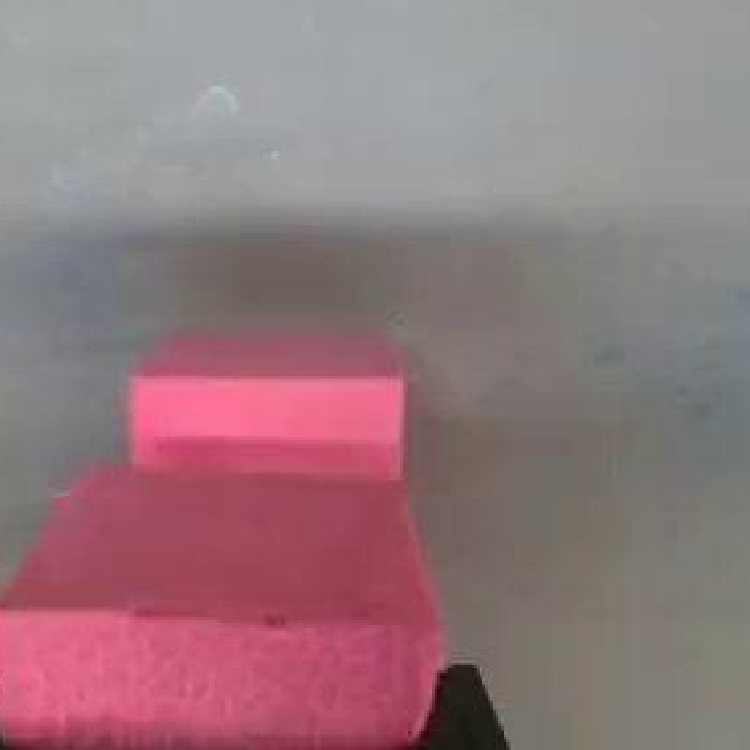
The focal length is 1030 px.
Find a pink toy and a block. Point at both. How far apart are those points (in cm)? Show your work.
Pink toy: pixel (213, 637), depth ≈ 12.1 cm
Block: pixel (218, 398), depth ≈ 22.8 cm
Gap across the image ≈ 2.7 cm
Depth gap = 22.8 − 12.1 = 10.7 cm
Distance = √(gap across the image² + depth gap²) = √(2.7² + 10.7²) = 11.0 cm
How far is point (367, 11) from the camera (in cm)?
26.7
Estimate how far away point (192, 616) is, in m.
0.122
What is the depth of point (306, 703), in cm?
12.2
